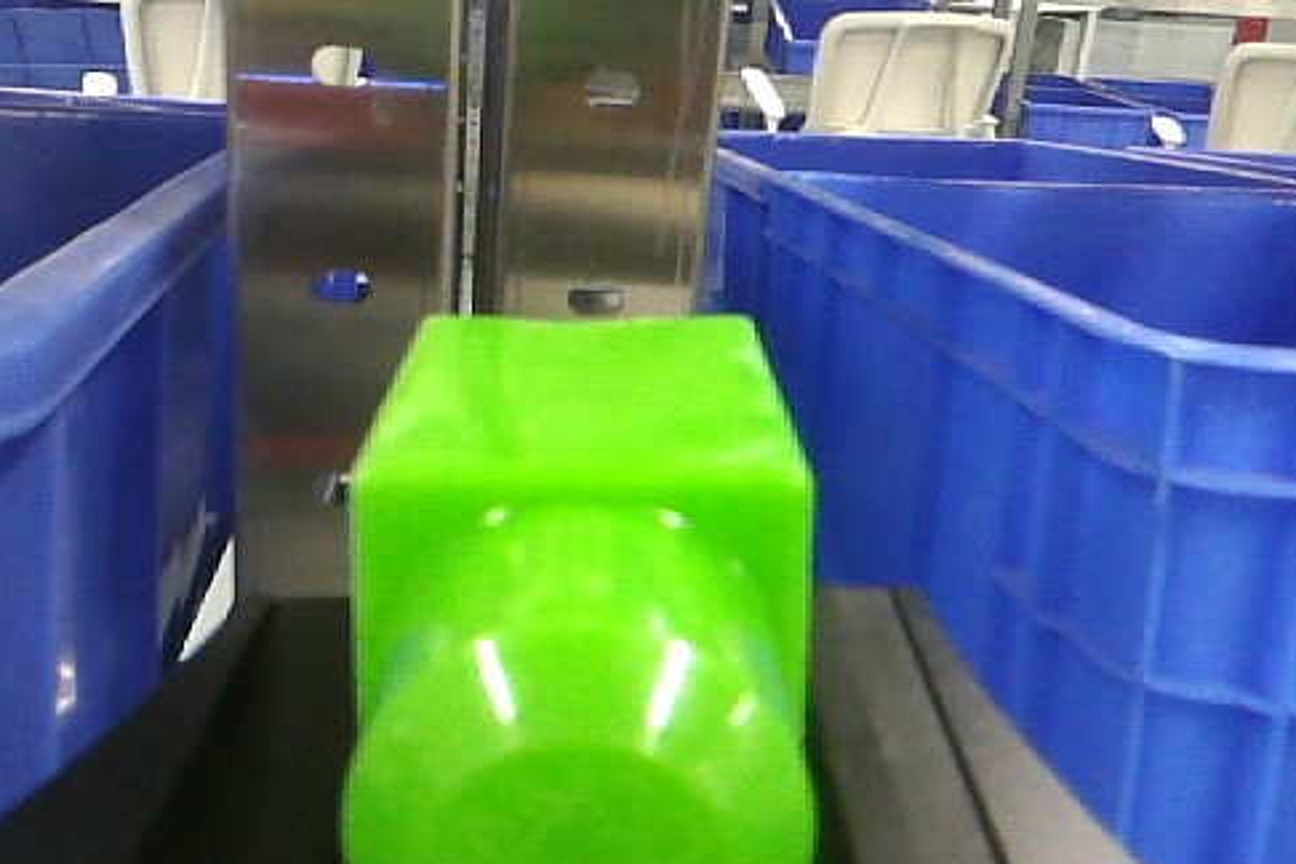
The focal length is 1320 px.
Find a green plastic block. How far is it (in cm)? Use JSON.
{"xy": [577, 494], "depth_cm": 8.9}
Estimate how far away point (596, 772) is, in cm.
7.5
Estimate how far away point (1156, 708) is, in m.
0.28
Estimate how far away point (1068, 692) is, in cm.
31.3
